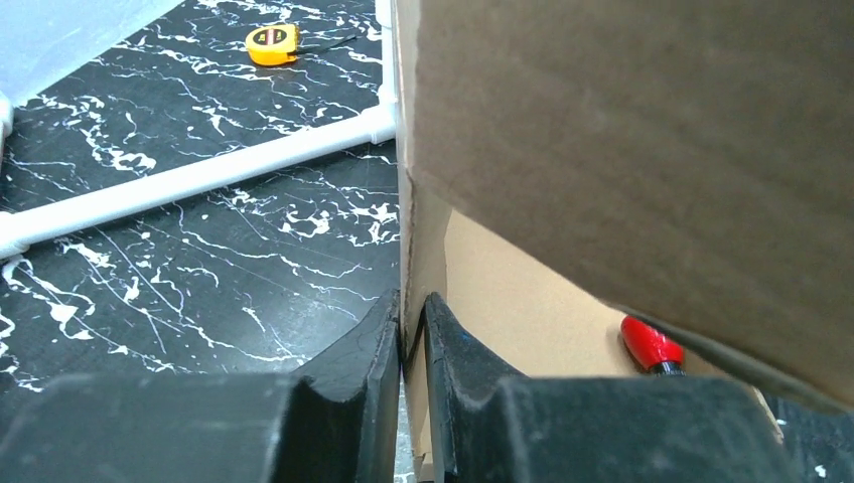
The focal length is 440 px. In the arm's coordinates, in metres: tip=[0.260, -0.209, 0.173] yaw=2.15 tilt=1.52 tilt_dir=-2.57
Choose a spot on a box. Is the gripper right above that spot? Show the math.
Box: at (626, 141)
Where the gripper would land: (414, 421)
Offset right in the picture ≈ 0.031 m
Offset up in the picture ≈ -0.026 m (measured in the arm's xy plane; from this camera angle, the point appears above the landing spot)
Picture right, in the arm's axes = (cos(yaw), sin(yaw)) = (cos(2.15), sin(2.15)) = (-0.547, 0.837)
Picture up, in the arm's axes = (-sin(yaw), cos(yaw)) = (-0.837, -0.547)
Move = offset right × picture right + offset up × picture up = 0.031 × (-0.547, 0.837) + (-0.026) × (-0.837, -0.547) = (0.005, 0.040) m
Goal = tip + move = (0.260, -0.209) + (0.005, 0.040) = (0.265, -0.169) m
Length of the move = √(0.005² + 0.040²) = 0.040 m
Lined up (within 0.02 m)? 0.040 ≥ 0.02, so no
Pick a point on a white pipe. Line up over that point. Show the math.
White pipe: at (105, 205)
Where the gripper would land: (414, 421)
Offset right in the picture ≈ -0.254 m
Offset up in the picture ≈ 0.163 m
Picture right, in the arm's axes = (cos(yaw), sin(yaw)) = (cos(2.15), sin(2.15)) = (-0.547, 0.837)
Picture up, in the arm's axes = (-sin(yaw), cos(yaw)) = (-0.837, -0.547)
Move = offset right × picture right + offset up × picture up = -0.254 × (-0.547, 0.837) + 0.163 × (-0.837, -0.547) = (0.003, -0.302) m
Goal = tip + move = (0.260, -0.209) + (0.003, -0.302) = (0.263, -0.511) m
Length of the move = √(0.003² + (-0.302)²) = 0.302 m
Lined up before moving (within 0.02 m)? 0.302 ≥ 0.02, so no
